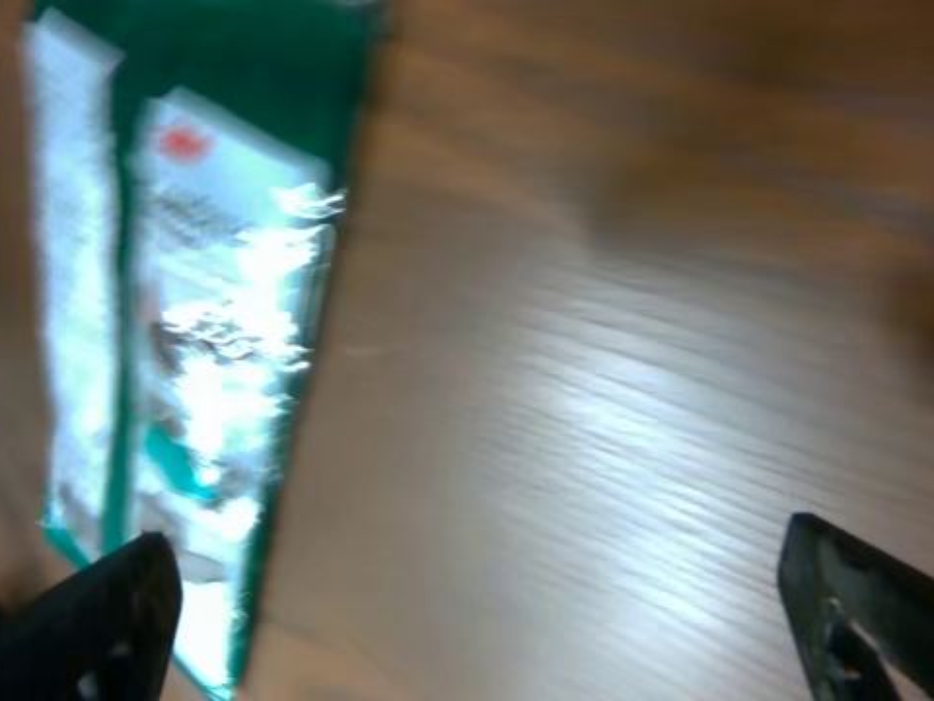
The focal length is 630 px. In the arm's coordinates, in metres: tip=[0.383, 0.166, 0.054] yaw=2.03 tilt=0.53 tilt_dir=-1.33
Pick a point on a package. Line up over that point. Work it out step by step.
Package: pixel (195, 94)
Going straight down, the gripper lands at: (608, 417)
Offset right in the image ≈ -0.120 m
Offset up in the image ≈ 0.075 m
Image right, in the arm's axes = (cos(yaw), sin(yaw)) = (cos(2.03), sin(2.03)) = (-0.443, 0.896)
Image up, in the arm's axes = (-sin(yaw), cos(yaw)) = (-0.896, -0.443)
Move = offset right · image right + offset up · image up = -0.120 · (-0.443, 0.896) + 0.075 · (-0.896, -0.443) = (-0.014, -0.141) m
New position = tip + move = (0.383, 0.166) + (-0.014, -0.141) = (0.369, 0.025) m
Length of the move = √((-0.014)² + (-0.141)²) = 0.142 m
Lined up to begin with (within 0.02 m)? 0.142 ≥ 0.02, so no
